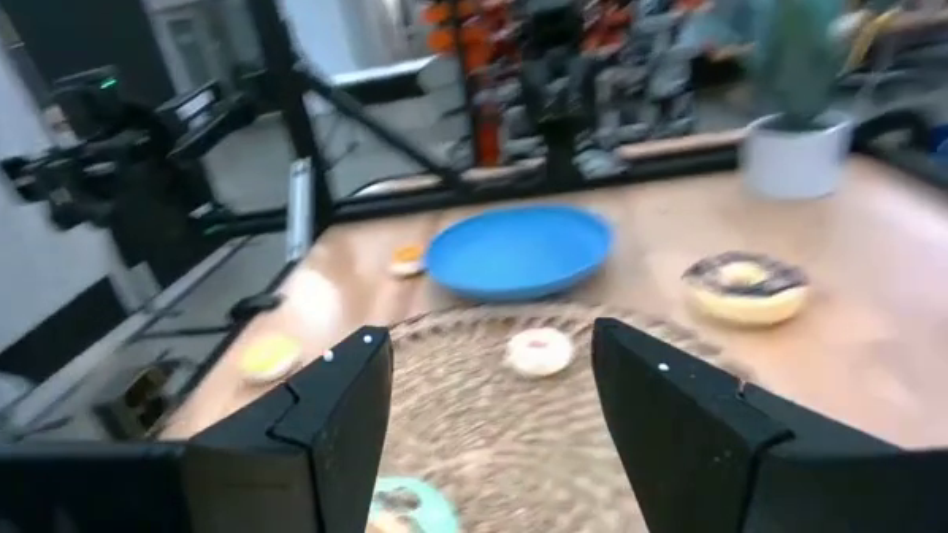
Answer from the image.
The left-right offset of the small yellow donut at column 271, row 357 with respect to the end effector is 6.5 in to the left.
Measured along the approach axis, the fingertips are short of the small yellow donut at column 271, row 357 by 11.4 in.
